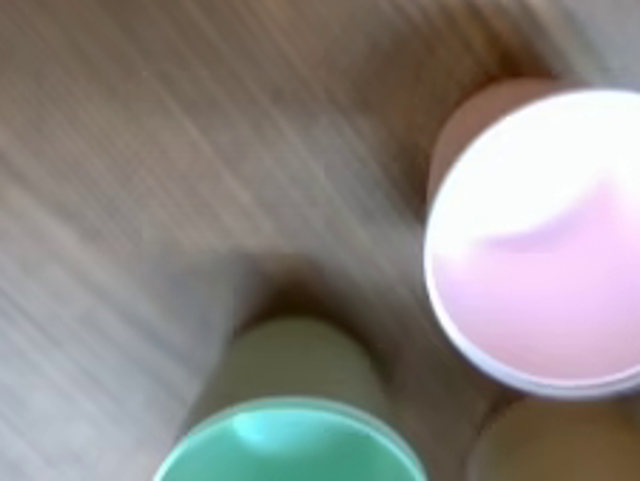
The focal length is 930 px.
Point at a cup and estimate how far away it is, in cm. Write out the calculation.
Location: (593, 200)
Edges: (577, 395), (602, 92)
Size in pixels = sqrt((602 - 577)^2 + (395 - 92)^2) = 304 px
True size: about 7.2 cm
Distance from the camera = focal length * true size / size in pixels = 930 * 7.2 / 304 = 22.0 cm
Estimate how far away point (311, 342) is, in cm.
29.5
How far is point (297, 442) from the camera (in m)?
0.319
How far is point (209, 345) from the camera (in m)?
0.319
